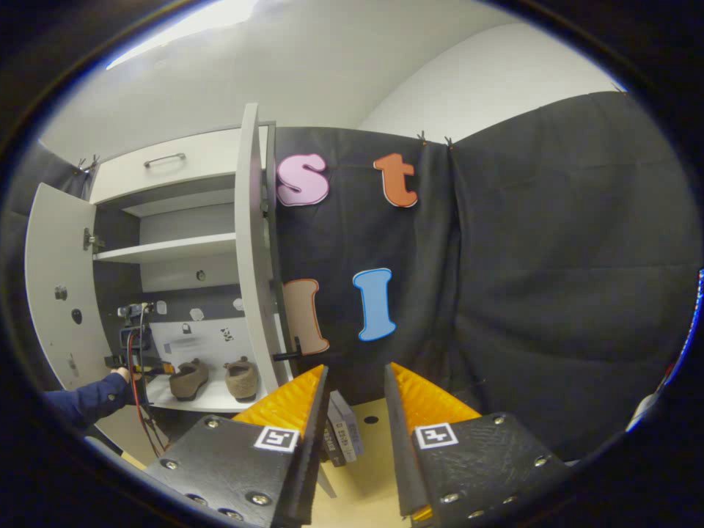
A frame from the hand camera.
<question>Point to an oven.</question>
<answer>I don't see the oven anywhere in the frame.</answer>
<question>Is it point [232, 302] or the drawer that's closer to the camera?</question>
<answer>Of point [232, 302] and the drawer, the one in front from the camera's view is the drawer.</answer>
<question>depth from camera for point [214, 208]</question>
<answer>Point [214, 208] sits 67.4 centimetres from the camera.</answer>
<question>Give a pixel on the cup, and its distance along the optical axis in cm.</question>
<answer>I'd need a view that shows the cup, and this one doesn't.</answer>
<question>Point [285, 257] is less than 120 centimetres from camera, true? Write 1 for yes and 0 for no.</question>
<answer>1</answer>
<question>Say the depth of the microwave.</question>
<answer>This photo doesn't show any microwave.</answer>
